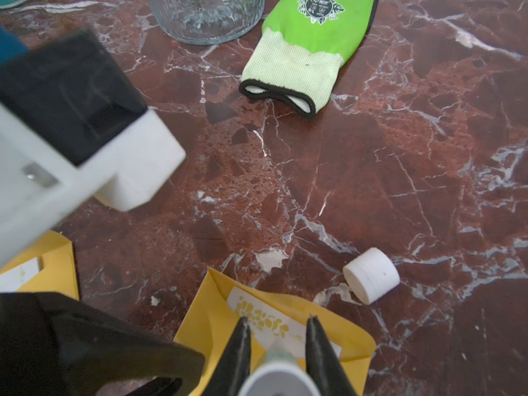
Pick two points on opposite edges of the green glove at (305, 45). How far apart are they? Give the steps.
Real size ≈ 8.1 cm
Edge pixels: (262, 27), (345, 62)
Apparent size = √((345 − 262)² + (62 − 27)²) = 90 px
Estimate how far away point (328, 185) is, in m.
0.173
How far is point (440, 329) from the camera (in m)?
0.136
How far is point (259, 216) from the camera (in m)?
0.164
